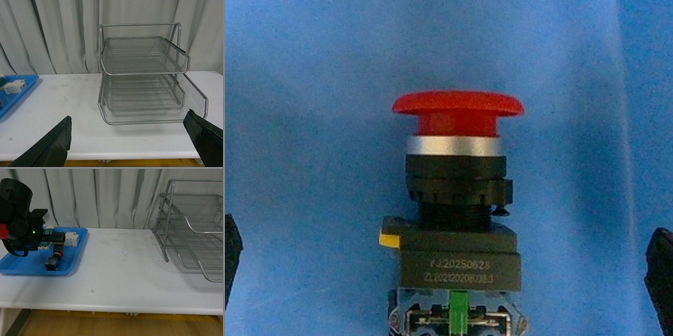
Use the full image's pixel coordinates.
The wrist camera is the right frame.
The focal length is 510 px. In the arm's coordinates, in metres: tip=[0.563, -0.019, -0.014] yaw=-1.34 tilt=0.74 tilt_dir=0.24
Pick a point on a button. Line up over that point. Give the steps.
Button: pixel (455, 251)
Going straight down, the gripper lands at: (422, 225)
Error right in the picture ≈ 0.009 m
Error up in the picture ≈ -0.006 m
Picture right, in the arm's axes = (cos(yaw), sin(yaw)) = (cos(-1.34), sin(-1.34)) = (0.229, -0.973)
Picture up, in the arm's axes = (-sin(yaw), cos(yaw)) = (0.973, 0.229)
Move = error right × picture right + error up × picture up = 0.009 × (0.229, -0.973) + (-0.006) × (0.973, 0.229) = (-0.004, -0.010) m
New position = tip + move = (0.563, -0.019) + (-0.004, -0.010) = (0.559, -0.029) m
Distance to move = √((-0.004)² + (-0.010)²) = 0.011 m
Lined up already (within 0.02 m)? 0.011 < 0.02, so yes
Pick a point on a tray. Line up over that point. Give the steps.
Tray: pixel (301, 121)
Going straight down, the gripper lands at: (422, 225)
Error right in the picture ≈ -0.038 m
Error up in the picture ≈ 0.034 m
Picture right, in the arm's axes = (cos(yaw), sin(yaw)) = (cos(-1.34), sin(-1.34)) = (0.229, -0.973)
Picture up, in the arm's axes = (-sin(yaw), cos(yaw)) = (0.973, 0.229)
Move = error right × picture right + error up × picture up = -0.038 × (0.229, -0.973) + 0.034 × (0.973, 0.229) = (0.024, 0.045) m
New position = tip + move = (0.563, -0.019) + (0.024, 0.045) = (0.587, 0.026) m
Distance to move = √(0.024² + 0.045²) = 0.051 m
Lined up already (within 0.02 m)? 0.051 ≥ 0.02, so no
